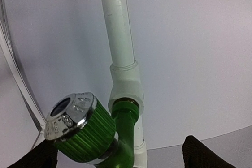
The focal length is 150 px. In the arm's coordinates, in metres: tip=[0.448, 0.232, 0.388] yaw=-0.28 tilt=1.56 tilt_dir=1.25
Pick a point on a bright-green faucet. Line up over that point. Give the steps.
Bright-green faucet: at (92, 135)
Where the gripper would land: (123, 145)
Gap right in the picture ≈ -0.026 m
Gap up in the picture ≈ -0.008 m, ignoring height (the point only appears above the landing spot because of the viewpoint)
Picture right, in the arm's axes = (cos(yaw), sin(yaw)) = (cos(-0.28), sin(-0.28)) = (0.961, -0.276)
Picture up, in the arm's axes = (-sin(yaw), cos(yaw)) = (0.276, 0.961)
Move = gap right * picture right + gap up * picture up = -0.026 * (0.961, -0.276) + (-0.008) * (0.276, 0.961) = (-0.027, -0.001) m
Goal = tip + move = (0.448, 0.232) + (-0.027, -0.001) = (0.421, 0.231) m
Distance to move = sqrt((-0.027)^2 + (-0.001)^2) = 0.027 m
Lined up before the move (within 0.02 m)? 0.027 >= 0.02, so no
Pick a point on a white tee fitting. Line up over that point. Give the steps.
White tee fitting: at (126, 84)
Where the gripper would land: (123, 145)
Gap right in the picture ≈ 0.001 m
Gap up in the picture ≈ 0.074 m
Picture right, in the arm's axes = (cos(yaw), sin(yaw)) = (cos(-0.28), sin(-0.28)) = (0.961, -0.276)
Picture up, in the arm's axes = (-sin(yaw), cos(yaw)) = (0.276, 0.961)
Move = gap right * picture right + gap up * picture up = 0.001 * (0.961, -0.276) + 0.074 * (0.276, 0.961) = (0.021, 0.071) m
Goal = tip + move = (0.448, 0.232) + (0.021, 0.071) = (0.469, 0.303) m
Distance to move = sqrt(0.021^2 + 0.071^2) = 0.074 m
Lined up before the move (within 0.02 m)? 0.074 >= 0.02, so no
